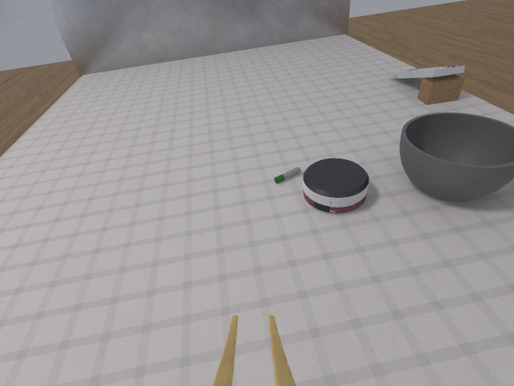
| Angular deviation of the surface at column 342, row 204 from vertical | 0° |
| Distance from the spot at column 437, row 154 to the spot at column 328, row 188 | 196 millimetres |
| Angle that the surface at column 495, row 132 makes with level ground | 86° |
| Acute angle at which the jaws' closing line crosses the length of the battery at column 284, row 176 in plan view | 32° |
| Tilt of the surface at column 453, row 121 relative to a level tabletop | 87° |
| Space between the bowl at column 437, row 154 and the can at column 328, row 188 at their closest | 47 millimetres |
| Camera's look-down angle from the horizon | 39° |
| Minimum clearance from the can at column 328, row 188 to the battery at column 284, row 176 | 24 millimetres |
